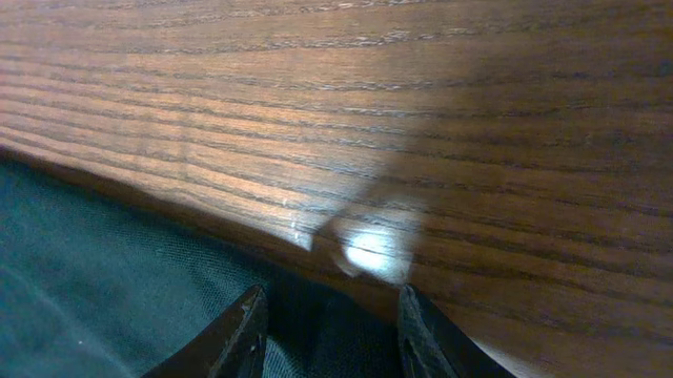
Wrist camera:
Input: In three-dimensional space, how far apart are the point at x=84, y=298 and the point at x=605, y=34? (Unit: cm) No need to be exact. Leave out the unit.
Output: 20
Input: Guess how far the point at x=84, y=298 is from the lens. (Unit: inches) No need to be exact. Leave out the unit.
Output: 6
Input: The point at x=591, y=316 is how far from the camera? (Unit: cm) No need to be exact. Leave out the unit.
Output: 8
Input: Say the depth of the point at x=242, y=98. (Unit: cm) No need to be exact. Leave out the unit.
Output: 11
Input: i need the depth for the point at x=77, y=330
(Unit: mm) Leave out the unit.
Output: 159
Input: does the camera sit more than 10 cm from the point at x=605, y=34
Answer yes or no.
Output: No.
